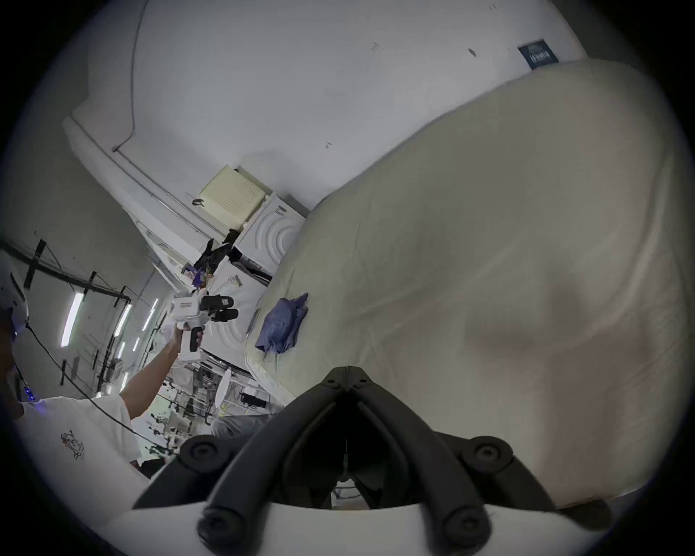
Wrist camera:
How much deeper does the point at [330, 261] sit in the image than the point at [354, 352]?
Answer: 0.302 m
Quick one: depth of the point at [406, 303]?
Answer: 0.304 m
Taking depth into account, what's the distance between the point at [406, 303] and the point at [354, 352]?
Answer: 0.118 m
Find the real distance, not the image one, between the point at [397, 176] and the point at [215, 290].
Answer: 1.160 m
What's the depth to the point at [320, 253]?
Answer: 0.757 m
